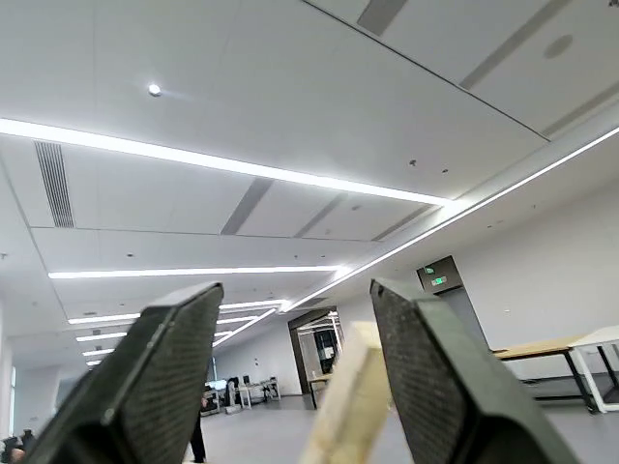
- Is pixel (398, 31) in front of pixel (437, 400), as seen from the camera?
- No
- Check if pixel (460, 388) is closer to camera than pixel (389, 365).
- Yes
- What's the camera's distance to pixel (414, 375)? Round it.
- 3 inches
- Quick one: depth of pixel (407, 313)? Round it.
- 3 inches
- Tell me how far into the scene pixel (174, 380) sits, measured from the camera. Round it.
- 3 inches
